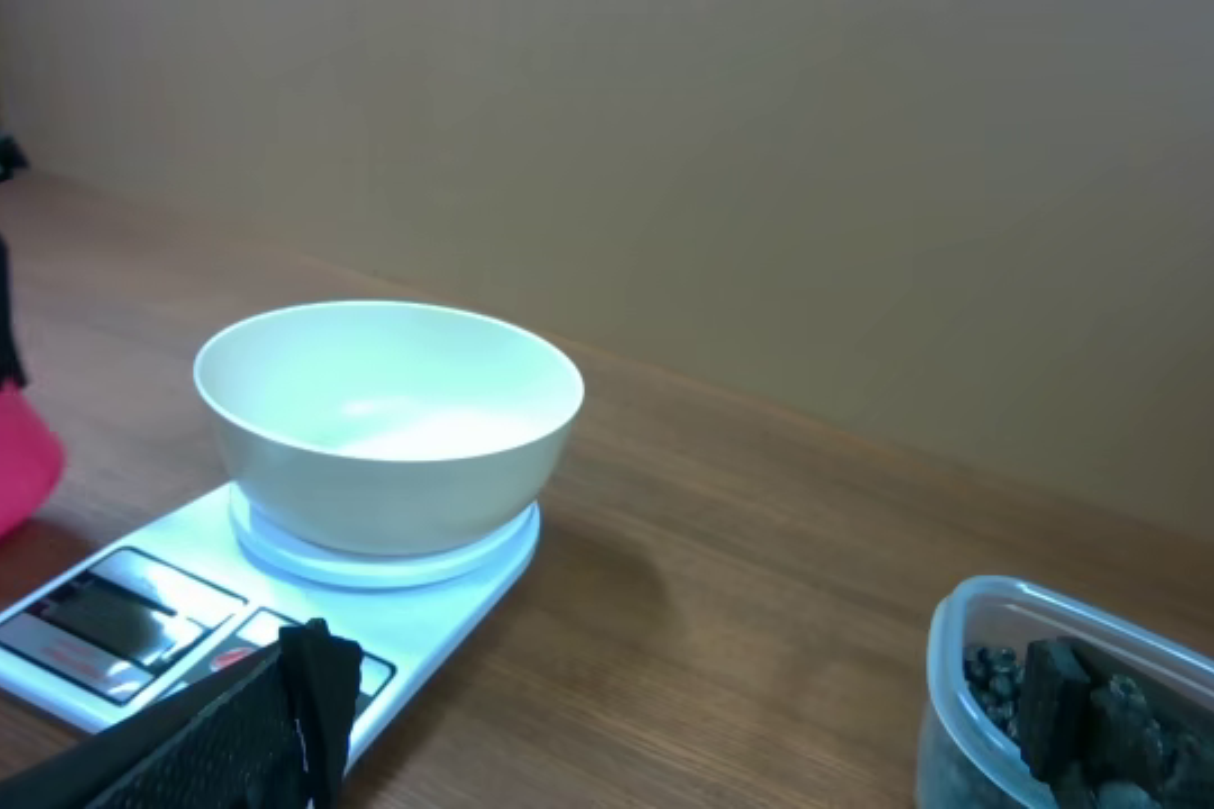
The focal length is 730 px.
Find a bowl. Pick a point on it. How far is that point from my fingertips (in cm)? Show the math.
Where the fingertips would meet: pixel (688, 670), depth ≈ 9.5 cm
Bowl: pixel (394, 405), depth ≈ 40.4 cm
Ahead = object depth - fingertip depth = 40.4 - 9.5 = 30.9 cm
Right of the fingertips ≈ -16.3 cm
Down from the fingertips ≈ -3.3 cm
Total distance = sqrt(ahead^2 + right^2 + down^2) = sqrt(30.9^2 + (-16.3)^2 + (-3.3)^2) = 35.1 cm
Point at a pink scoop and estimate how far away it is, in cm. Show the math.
Location: (19, 450)
Opposite edges: (20, 394), (20, 522)
Size in the image = 522 - 394 = 128 px
Actual size ≈ 5.8 cm
Distance = focal length * actual size / size in the image = 730 * 5.8 / 128 = 33.1 cm
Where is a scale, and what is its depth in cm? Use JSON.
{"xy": [180, 598], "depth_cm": 29.4}
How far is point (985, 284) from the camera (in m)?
0.557
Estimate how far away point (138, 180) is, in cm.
77.2
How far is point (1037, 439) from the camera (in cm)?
58.9
